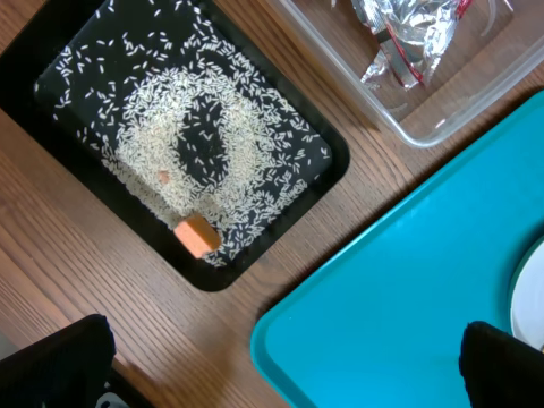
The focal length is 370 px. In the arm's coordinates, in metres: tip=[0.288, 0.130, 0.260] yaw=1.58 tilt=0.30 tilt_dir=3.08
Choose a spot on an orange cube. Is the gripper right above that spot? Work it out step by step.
Orange cube: pixel (197, 236)
Where the gripper would land: (280, 198)
Error right in the picture ≈ -0.073 m
Error up in the picture ≈ -0.029 m
Picture right, in the arm's axes = (cos(yaw), sin(yaw)) = (cos(1.58), sin(1.58)) = (-0.009, 1.000)
Picture up, in the arm's axes = (-sin(yaw), cos(yaw)) = (-1.000, -0.009)
Move = error right × picture right + error up × picture up = -0.073 × (-0.009, 1.000) + (-0.029) × (-1.000, -0.009) = (0.030, -0.073) m
Goal = tip + move = (0.288, 0.130) + (0.030, -0.073) = (0.318, 0.057) m
Length of the move = √(0.030² + (-0.073)²) = 0.079 m
Lined up (within 0.02 m)? 0.079 ≥ 0.02, so no
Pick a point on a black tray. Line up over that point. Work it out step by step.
Black tray: pixel (61, 17)
Where the gripper would land: (280, 198)
Error right in the picture ≈ -0.187 m
Error up in the picture ≈ 0.155 m
Picture right, in the arm's axes = (cos(yaw), sin(yaw)) = (cos(1.58), sin(1.58)) = (-0.009, 1.000)
Picture up, in the arm's axes = (-sin(yaw), cos(yaw)) = (-1.000, -0.009)
Move = error right × picture right + error up × picture up = -0.187 × (-0.009, 1.000) + 0.155 × (-1.000, -0.009) = (-0.153, -0.188) m
Goal = tip + move = (0.288, 0.130) + (-0.153, -0.188) = (0.135, -0.058) m
Length of the move = √((-0.153)² + (-0.188)²) = 0.242 m
Lined up before the move (within 0.02 m)? 0.242 ≥ 0.02, so no
